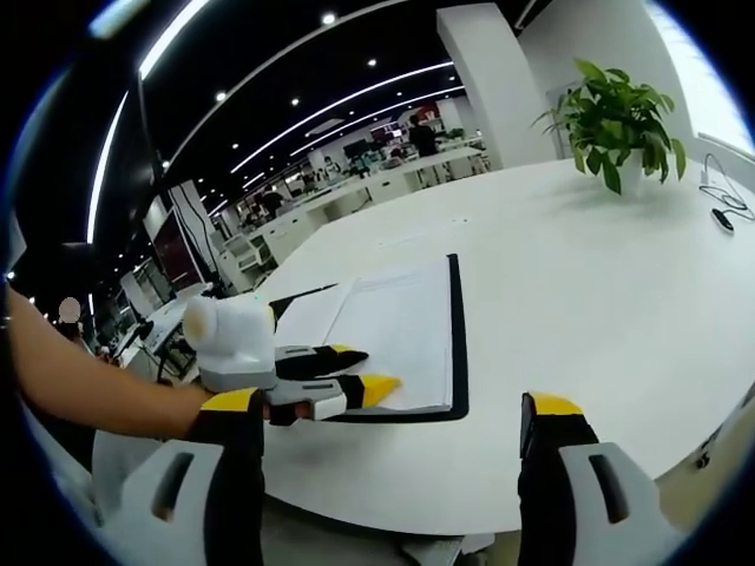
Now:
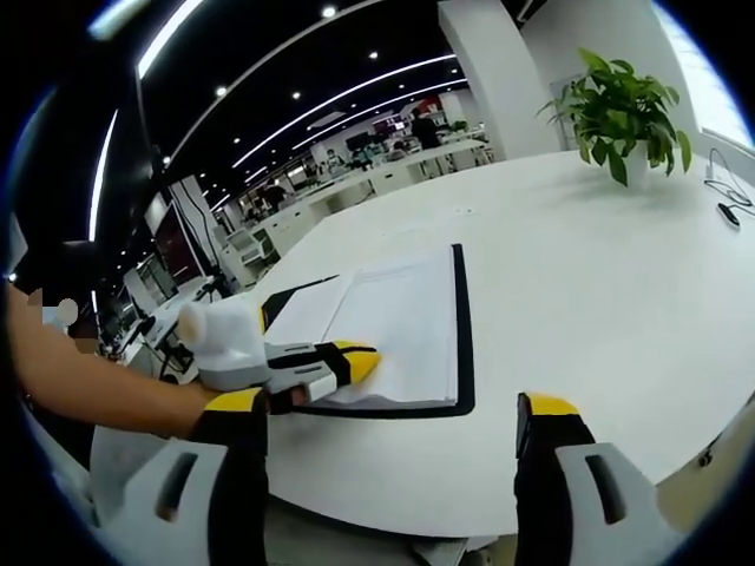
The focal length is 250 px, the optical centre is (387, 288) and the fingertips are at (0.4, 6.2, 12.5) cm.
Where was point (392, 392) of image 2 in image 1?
[391, 398]
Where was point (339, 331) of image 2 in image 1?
[337, 338]
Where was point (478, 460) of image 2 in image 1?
[475, 464]
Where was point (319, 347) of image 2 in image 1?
[317, 350]
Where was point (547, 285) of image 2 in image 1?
[541, 294]
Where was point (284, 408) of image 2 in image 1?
[286, 412]
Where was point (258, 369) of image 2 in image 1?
[265, 375]
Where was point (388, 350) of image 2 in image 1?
[386, 358]
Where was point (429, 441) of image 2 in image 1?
[427, 445]
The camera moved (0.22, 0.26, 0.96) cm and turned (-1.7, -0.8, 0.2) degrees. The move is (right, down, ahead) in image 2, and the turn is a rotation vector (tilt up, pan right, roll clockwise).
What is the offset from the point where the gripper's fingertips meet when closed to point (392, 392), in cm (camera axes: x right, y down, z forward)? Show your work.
Same point in image 1: (391, 398)
Lens distortion: small
With the camera's turn undone = (391, 398) rotated by (1.7, 0.8, -0.2) degrees = (395, 389)
Parallax in x = 395 - 392 = 3 px, too small to triangulate
Estimated depth ≈ 22.3 cm
Right of the camera ≈ 0.5 cm
Down from the camera ≈ 9.8 cm
From the fingertips = (right, down, depth) - fingertips = (0.5, 9.8, 22.3) - (0.4, 6.2, 12.5) = (0.1, 3.6, 9.8) cm
Is that point where the fingertips would close? no
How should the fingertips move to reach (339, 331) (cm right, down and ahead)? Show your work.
Same point in image 1: (337, 338)
Lens distortion: small
With the camera's turn undone = (337, 338) rotated by (1.7, 0.8, -0.2) degrees = (341, 330)
Parallax in x = 341 - 339 = 2 px, too small to triangulate
Estimated depth ≈ 34.4 cm
Right of the camera ≈ -6.8 cm
Down from the camera ≈ 6.1 cm
From the fingertips = (right, down, depth) - fingertips = (-6.8, 6.1, 34.4) - (0.4, 6.2, 12.5) = (-7.2, -0.1, 21.9) cm
Is that point where the fingertips would close? no
